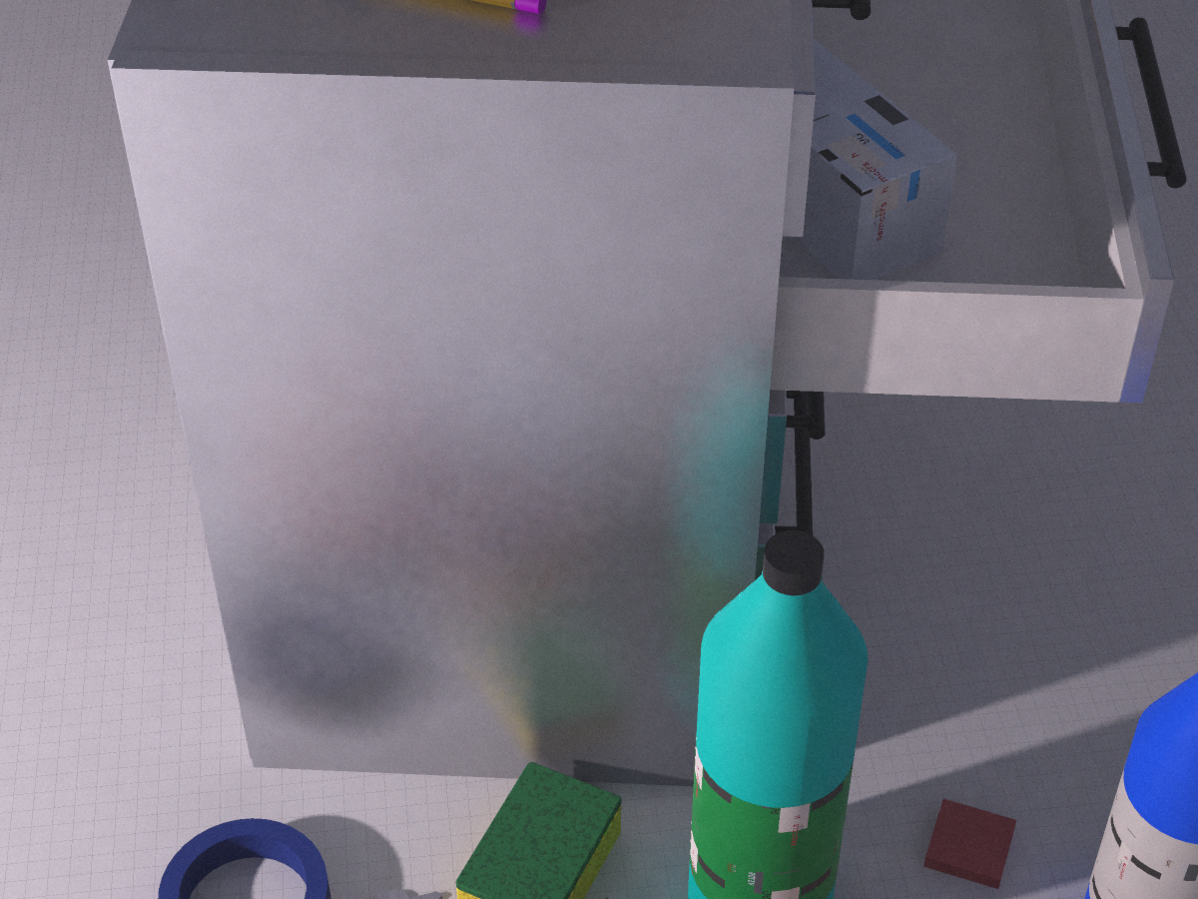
Query: depth of the spot at pixel (892, 770)
Roughly is fine. Use a full sentence.
Result: In this image, the depth of the spot at pixel (892, 770) is roughly 51 inches.
Query: So how far is the spot at pixel (1101, 426) from the spot at pixel (892, 770)? Roughly is fine. Use a full sentence.
Result: distance from the spot at pixel (1101, 426) to the spot at pixel (892, 770) is roughly 15 inches
Query: Which of the spot at pixel (609, 317) and the spot at pixel (1101, 426) is the camera farther from? Use a full sentence.
Result: Between the spot at pixel (1101, 426) and the spot at pixel (609, 317), the one that lies farther from the camera is the spot at pixel (1101, 426).
Query: I need to know which is nearer the camera, the tile @ (969, 843) or the bottle @ (776, 733). Use a full sentence.
Result: Comparing how far the tile @ (969, 843) and the bottle @ (776, 733) are from the camera, the nearer is the bottle.
